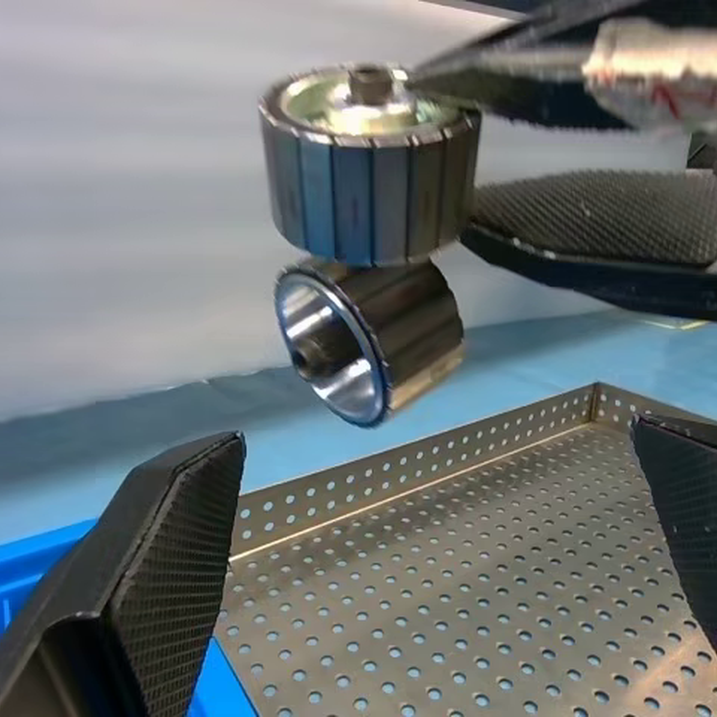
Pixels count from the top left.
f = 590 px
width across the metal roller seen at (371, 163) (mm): 36
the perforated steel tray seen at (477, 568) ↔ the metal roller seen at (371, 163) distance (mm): 306
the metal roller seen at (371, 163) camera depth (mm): 93
